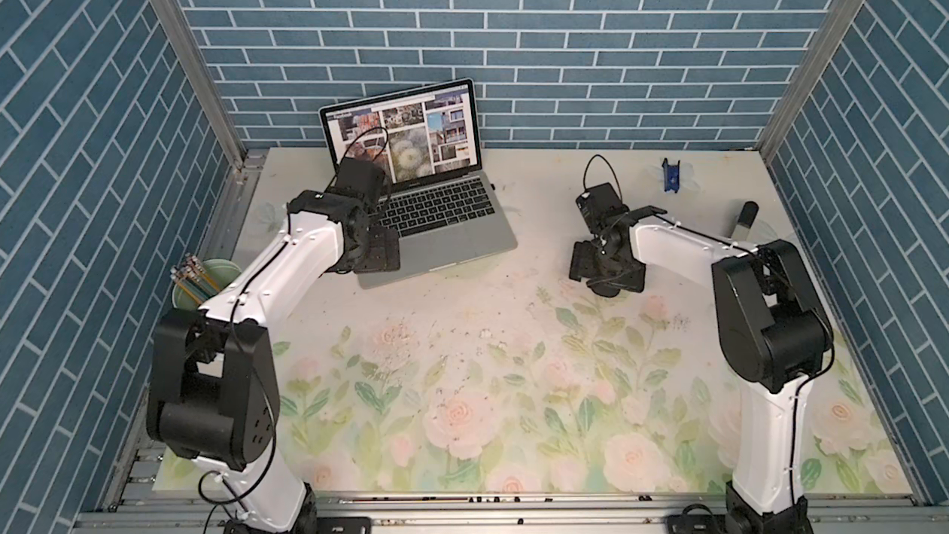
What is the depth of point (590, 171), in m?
0.881
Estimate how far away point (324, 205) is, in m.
0.645
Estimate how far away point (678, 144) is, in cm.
127.1
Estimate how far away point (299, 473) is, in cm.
81.5
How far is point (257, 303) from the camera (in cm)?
50.0
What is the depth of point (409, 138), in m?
1.102
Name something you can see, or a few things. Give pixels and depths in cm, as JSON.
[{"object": "blue binder clip", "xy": [672, 172], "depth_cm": 117.4}]
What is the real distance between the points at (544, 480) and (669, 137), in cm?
77.6
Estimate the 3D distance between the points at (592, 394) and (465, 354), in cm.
21.7
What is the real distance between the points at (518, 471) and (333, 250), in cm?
45.6
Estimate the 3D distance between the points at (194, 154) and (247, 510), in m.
0.750
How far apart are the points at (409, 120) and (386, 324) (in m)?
0.391
